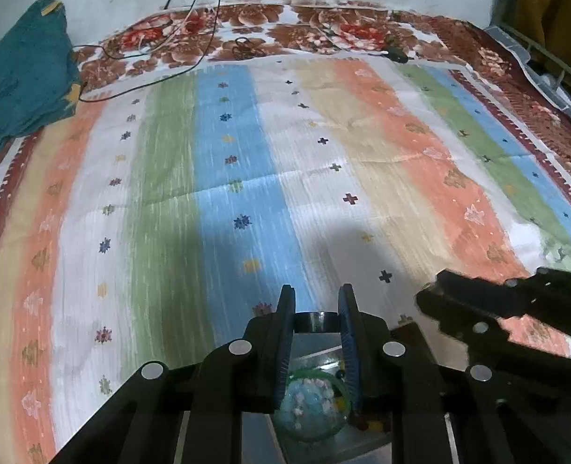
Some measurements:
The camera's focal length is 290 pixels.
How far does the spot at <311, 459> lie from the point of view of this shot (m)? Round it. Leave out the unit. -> 0.20
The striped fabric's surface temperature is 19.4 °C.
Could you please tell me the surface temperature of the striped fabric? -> 19.4 °C
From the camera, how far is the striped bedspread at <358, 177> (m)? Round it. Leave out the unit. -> 0.39
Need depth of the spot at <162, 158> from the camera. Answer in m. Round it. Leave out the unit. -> 0.41
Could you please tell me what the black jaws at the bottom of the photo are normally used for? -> Gripping and picking up objects
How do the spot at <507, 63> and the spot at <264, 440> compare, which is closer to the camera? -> spot at <264, 440>
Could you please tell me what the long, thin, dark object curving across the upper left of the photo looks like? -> A cable or cord
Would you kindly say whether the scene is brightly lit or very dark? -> Brightly lit
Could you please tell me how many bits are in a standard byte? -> Eight bits
